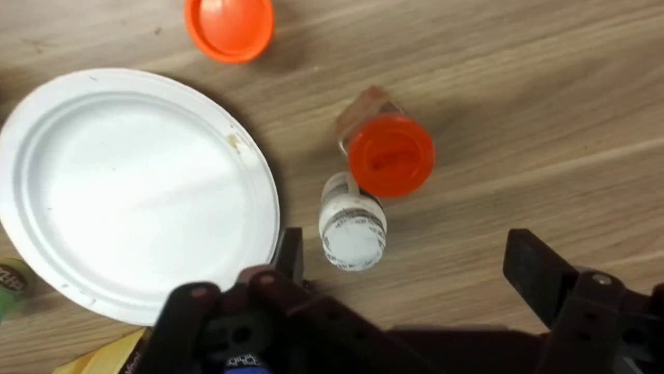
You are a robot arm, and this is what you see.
Operator: Please report the distance between the lens and the surface at (522, 70). Report lengths in metres. Leave out the unit.
Robot: 0.281
Operator: How far is the red-lidded spice bottle @ (391, 156) from where the picture was taken? Report lengths in metres. Leave out the unit.
Robot: 0.192
Operator: what depth is the surface at (648, 311) at
Report lengths in metres. Leave out the unit.
Robot: 0.110
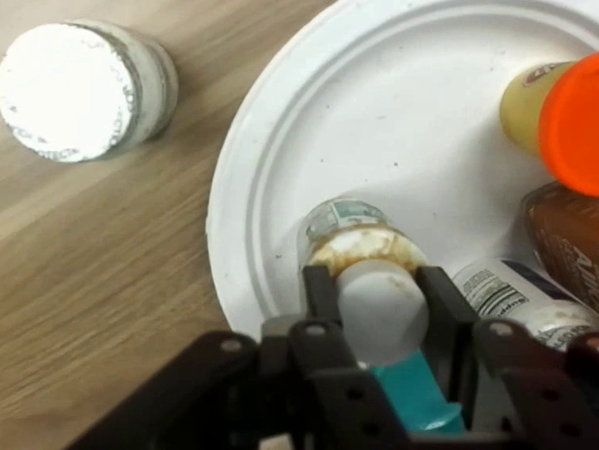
Operator: Please report the distance between the lens and the white tray @ (314, 119). Report lengths in metres. Leave out the unit.
Robot: 0.245
Operator: How far is the small white bottle @ (498, 289) from where the picture was taken? Report lengths in metres. Leave out the unit.
Robot: 0.238
Operator: what depth is the surface at (324, 60) at
Report lengths in metres. Leave out the unit.
Robot: 0.225
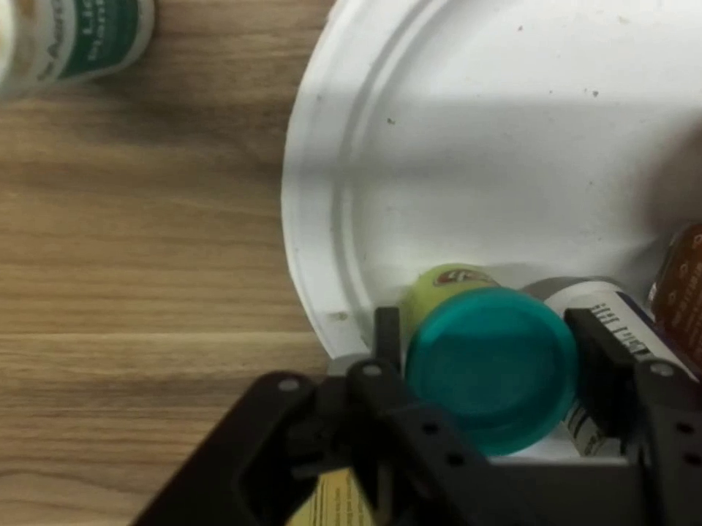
Operator: Please report the distance between the lens and the white-labelled bottle @ (629, 317). Report lengths in metres. Leave out the unit.
Robot: 0.163
Operator: How far is the teal-lidded Play-Doh tub @ (493, 373) from where the picture was taken? Report lengths in metres. Leave out the unit.
Robot: 0.155
Operator: what depth is the surface at (556, 112) at
Report lengths in metres. Leave out the unit.
Robot: 0.168
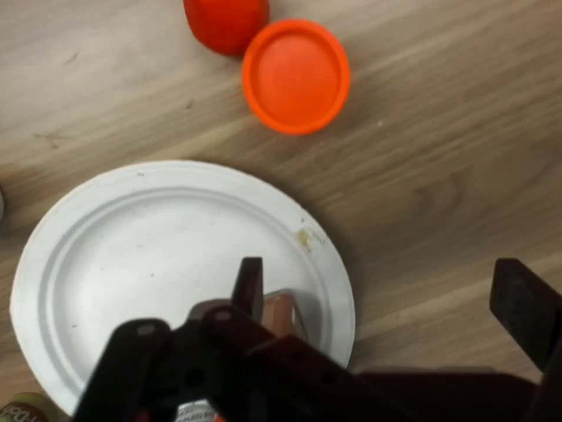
Operator: Please report the distance between the lens and the orange lid @ (297, 76). Report lengths in metres. Leave out the unit.
Robot: 0.203
Operator: How far is the surface at (126, 310) from where the picture was taken? Report lengths in metres. Leave out the unit.
Robot: 0.297
Operator: what depth is the surface at (206, 228) at
Report lengths in metres. Leave out the unit.
Robot: 0.277
